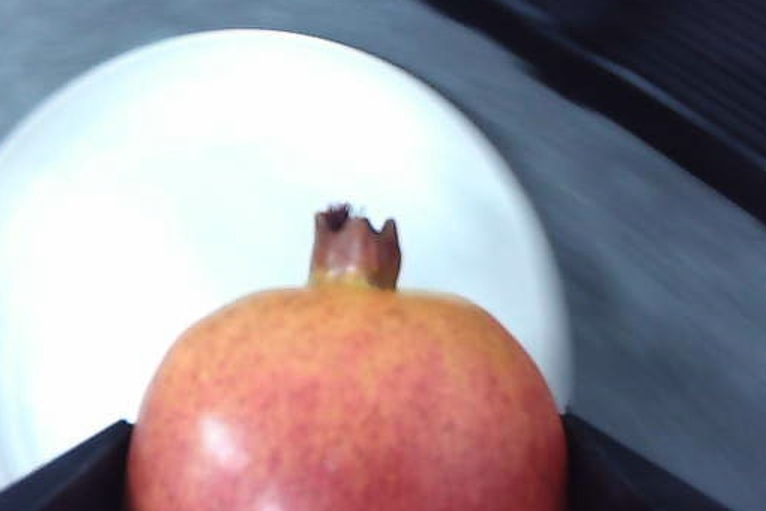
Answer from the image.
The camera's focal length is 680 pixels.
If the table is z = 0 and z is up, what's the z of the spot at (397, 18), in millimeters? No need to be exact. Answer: 0
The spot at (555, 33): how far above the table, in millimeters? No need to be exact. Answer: 24
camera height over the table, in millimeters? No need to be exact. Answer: 221
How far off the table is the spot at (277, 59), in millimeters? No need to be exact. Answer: 23
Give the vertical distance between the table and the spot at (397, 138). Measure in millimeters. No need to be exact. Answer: 17
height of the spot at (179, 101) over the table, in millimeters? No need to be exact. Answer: 15
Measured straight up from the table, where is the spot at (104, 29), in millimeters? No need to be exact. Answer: 0
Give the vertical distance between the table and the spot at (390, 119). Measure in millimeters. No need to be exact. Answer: 20
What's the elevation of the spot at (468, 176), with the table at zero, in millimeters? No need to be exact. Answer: 22
